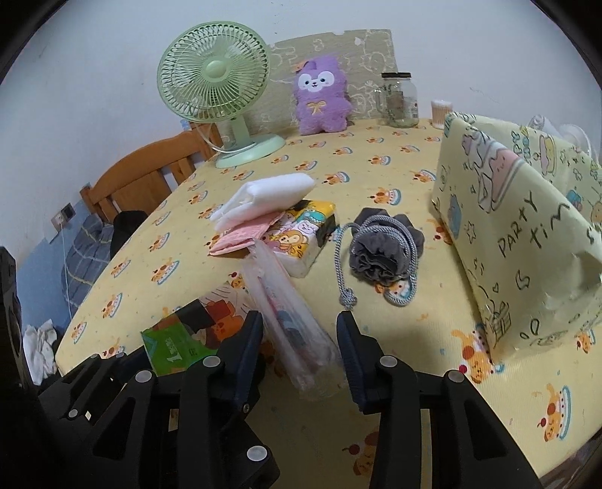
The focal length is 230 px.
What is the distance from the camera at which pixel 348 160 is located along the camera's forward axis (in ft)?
1.09

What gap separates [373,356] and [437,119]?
58.4 cm

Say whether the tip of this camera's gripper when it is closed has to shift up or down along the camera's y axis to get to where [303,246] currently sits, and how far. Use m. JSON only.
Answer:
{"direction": "up", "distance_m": 0.046}

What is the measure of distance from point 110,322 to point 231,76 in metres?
0.42

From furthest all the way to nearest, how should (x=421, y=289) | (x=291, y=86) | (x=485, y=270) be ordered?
1. (x=291, y=86)
2. (x=421, y=289)
3. (x=485, y=270)

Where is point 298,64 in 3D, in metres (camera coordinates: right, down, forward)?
(-0.001, -0.507, 0.448)

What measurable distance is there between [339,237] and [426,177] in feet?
0.54

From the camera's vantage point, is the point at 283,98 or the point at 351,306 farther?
the point at 283,98

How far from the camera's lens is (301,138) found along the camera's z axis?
50.9cm

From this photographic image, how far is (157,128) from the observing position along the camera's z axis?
61.9 centimetres

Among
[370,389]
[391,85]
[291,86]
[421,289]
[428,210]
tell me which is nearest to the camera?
[370,389]

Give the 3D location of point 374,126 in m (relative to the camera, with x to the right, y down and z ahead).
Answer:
(0.185, -0.324, 0.481)

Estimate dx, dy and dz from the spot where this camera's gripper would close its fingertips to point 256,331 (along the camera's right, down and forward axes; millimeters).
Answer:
(-21, -4, -28)

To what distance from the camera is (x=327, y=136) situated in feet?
1.55

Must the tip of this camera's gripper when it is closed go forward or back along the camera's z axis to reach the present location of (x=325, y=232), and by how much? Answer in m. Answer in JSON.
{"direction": "forward", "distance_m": 0.067}

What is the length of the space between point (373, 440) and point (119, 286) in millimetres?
317

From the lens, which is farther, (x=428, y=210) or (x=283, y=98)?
(x=283, y=98)

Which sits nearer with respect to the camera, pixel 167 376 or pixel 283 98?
pixel 167 376

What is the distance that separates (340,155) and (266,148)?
188 millimetres

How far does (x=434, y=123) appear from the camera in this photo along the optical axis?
1.405 feet

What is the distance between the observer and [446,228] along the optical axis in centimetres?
17.3

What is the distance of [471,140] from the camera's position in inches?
3.79

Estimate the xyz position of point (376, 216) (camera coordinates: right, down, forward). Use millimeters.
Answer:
(53, -29, 151)

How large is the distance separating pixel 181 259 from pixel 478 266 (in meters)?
0.28

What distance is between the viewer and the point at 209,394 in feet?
0.21

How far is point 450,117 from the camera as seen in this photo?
0.12 meters

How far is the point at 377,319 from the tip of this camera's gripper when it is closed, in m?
0.05
